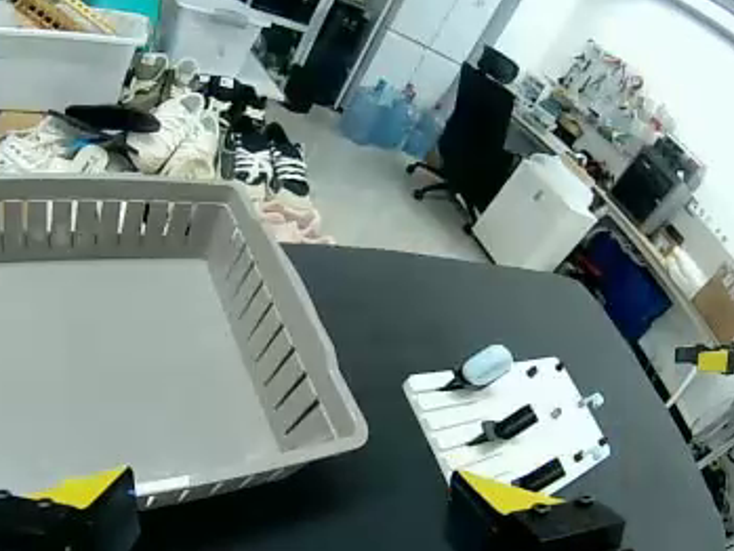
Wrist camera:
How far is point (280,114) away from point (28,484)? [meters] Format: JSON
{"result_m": 2.996}
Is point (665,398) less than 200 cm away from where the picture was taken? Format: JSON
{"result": false}
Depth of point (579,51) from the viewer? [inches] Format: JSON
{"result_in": 128.9}
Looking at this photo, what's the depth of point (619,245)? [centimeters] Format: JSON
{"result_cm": 269.4}
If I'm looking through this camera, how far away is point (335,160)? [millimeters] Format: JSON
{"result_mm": 2692}
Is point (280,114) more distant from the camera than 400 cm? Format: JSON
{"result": false}
